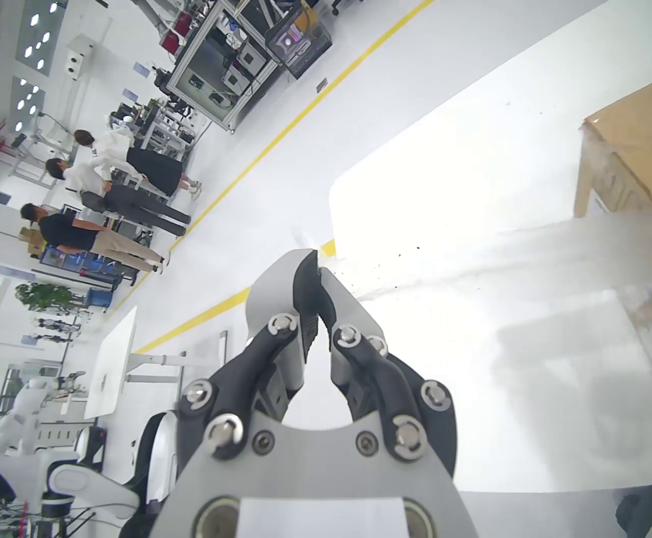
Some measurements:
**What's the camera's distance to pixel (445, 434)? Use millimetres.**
Approx. 66 millimetres

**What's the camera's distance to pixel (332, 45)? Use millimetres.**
Approx. 2121 millimetres

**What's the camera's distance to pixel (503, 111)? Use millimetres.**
Approx. 369 millimetres

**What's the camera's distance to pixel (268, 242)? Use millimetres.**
Approx. 1833 millimetres

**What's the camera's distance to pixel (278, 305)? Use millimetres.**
Approx. 102 millimetres

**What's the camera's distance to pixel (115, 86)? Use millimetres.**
Approx. 4542 millimetres

